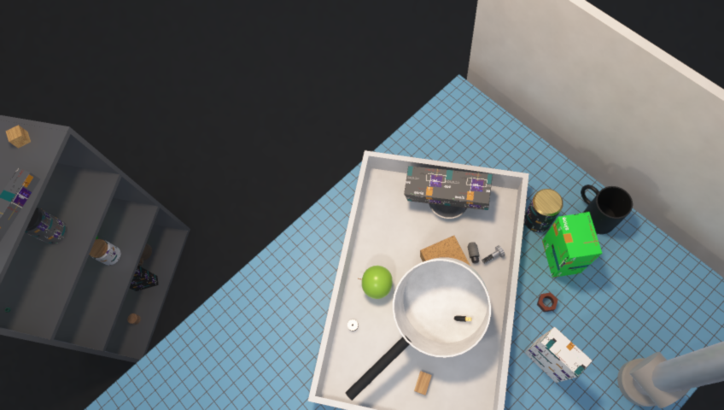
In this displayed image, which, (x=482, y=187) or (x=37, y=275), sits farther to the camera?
(x=37, y=275)

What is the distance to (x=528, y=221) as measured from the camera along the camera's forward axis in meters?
1.283

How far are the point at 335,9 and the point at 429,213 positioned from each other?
163.3cm

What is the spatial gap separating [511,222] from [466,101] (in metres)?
0.362

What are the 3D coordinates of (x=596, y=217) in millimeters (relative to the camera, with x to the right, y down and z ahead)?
(534, 28, 1234)

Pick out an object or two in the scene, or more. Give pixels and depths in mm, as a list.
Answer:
- block [423, 383]: 1190 mm
- pot [434, 313]: 1222 mm
- box [571, 244]: 1125 mm
- mug [609, 204]: 1299 mm

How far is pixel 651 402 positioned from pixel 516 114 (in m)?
0.792

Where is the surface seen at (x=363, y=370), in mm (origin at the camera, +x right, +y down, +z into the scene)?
(3, 374, 1228)

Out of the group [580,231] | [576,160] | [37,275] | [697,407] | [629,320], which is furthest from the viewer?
[697,407]

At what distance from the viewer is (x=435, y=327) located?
1221 millimetres

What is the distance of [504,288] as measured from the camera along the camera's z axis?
4.151ft

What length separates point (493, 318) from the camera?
4.076ft

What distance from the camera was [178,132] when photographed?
245.9 centimetres

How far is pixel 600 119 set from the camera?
125.8 centimetres

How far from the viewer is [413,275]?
4.055 ft

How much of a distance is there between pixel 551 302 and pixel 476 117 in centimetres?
51.4

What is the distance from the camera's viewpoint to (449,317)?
121.5 centimetres

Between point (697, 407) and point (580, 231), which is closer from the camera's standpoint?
point (580, 231)
